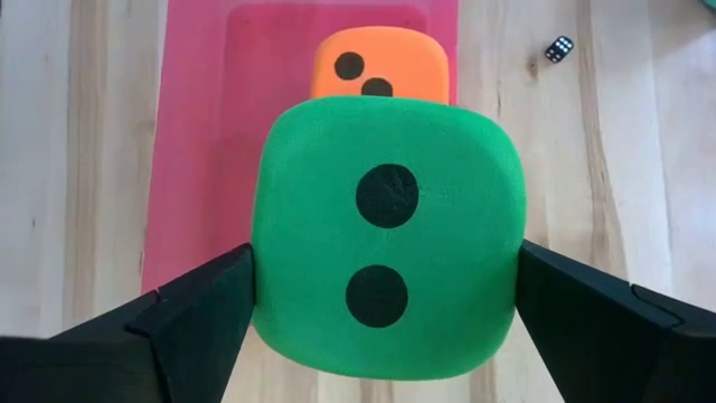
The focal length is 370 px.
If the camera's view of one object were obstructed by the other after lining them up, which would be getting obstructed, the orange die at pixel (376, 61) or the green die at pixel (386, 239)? the orange die
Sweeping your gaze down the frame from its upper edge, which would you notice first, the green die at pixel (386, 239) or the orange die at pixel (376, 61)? the orange die
